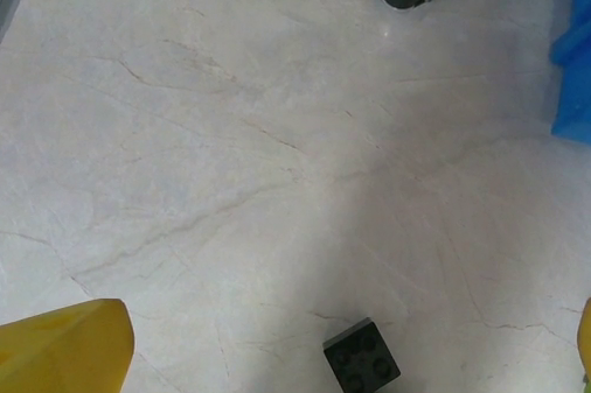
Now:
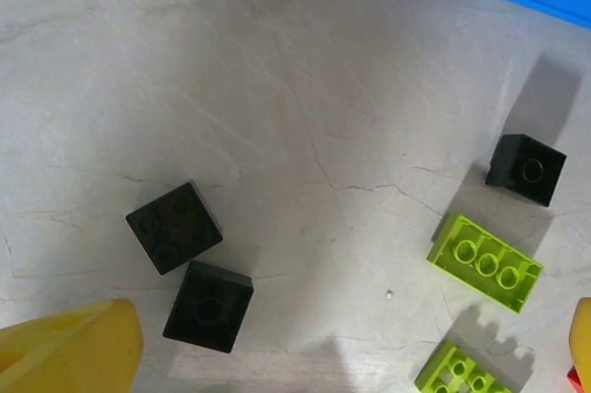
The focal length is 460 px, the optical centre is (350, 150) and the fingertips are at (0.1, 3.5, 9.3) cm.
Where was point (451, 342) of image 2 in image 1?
out of view
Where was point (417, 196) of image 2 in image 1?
[565, 336]
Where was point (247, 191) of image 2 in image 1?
[414, 328]
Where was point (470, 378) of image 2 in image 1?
out of view
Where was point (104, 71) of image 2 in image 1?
[303, 226]
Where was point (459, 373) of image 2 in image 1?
out of view
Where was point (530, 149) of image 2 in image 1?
out of view
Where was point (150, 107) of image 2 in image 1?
[337, 255]
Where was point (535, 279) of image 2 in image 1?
out of view
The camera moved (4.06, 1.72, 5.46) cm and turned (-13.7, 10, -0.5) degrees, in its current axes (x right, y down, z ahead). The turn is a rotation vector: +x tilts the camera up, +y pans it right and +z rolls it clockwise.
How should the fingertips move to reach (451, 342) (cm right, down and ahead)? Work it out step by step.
Match in image 1: out of view, so can't triangulate
Depth ≈ 26.1 cm
Right of the camera = (x − centre x) × depth / focal length = (451 − 350) × 26.1 / 460 = 5.7 cm
Down from the camera = (y − centre y) × depth / focal length = (342 − 150) × 26.1 / 460 = 10.9 cm
Offset = (right, down, depth) − fingertips = (5.7, 10.9, 26.1) − (0.1, 3.5, 9.3) = (5.6, 7.4, 16.8) cm
Between the fingers? no
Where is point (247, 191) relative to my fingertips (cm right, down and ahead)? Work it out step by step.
Match in image 1: (414, 328)
Lens distortion: small
With the camera's turn undone = (414, 328) rotated by (13.7, -10, 0.5) degrees = (331, 209)
Shift in x = 331 − 247 = 84 px
Pixels from centre = 331 − 350 = -19 px
Depth = (focal length × move right − pixels from centre × move ahead) / shift = (460 × 4.06 − (-19) × 5.46) / 84 = (1867.6 − (-103.74)) / 84 = 1971.34 / 84 = 23.5 cm
Right of the camera = (x − centre x) × depth / focal length = (247 − 350) × 23.5 / 460 = -5.3 cm
Down from the camera = (y − centre y) × depth / focal length = (191 − 150) × 23.5 / 460 = 2.1 cm
Offset = (right, down, depth) − fingertips = (-5.3, 2.1, 23.5) − (0.1, 3.5, 9.3) = (-5.4, -1.4, 14.2) cm
Between the fingers? no
